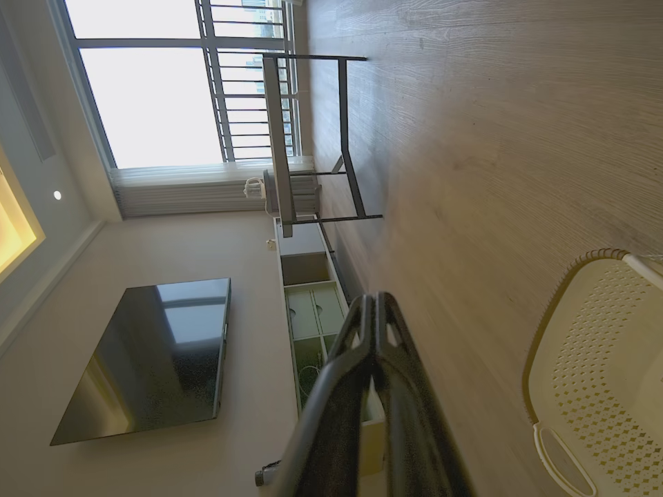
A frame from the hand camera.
Estimate, in the real 3D scene, the distance from the metal-framed table @ (x=277, y=138) to the wall television @ (x=152, y=355). 1.42 metres
Please report the distance between the lens and point (x=28, y=237). 2.70 metres
Where along the depth axis is the metal-framed table @ (x=277, y=138), counting from the camera? 1.44 metres
The wall television @ (x=152, y=355) or point (x=264, y=266), which one's closer? the wall television @ (x=152, y=355)
Estimate the distance from the camera to point (x=405, y=265). 1.34 metres
I need to know if point (x=216, y=201) is closer than 6 metres to the camera. Reply YES or NO. YES
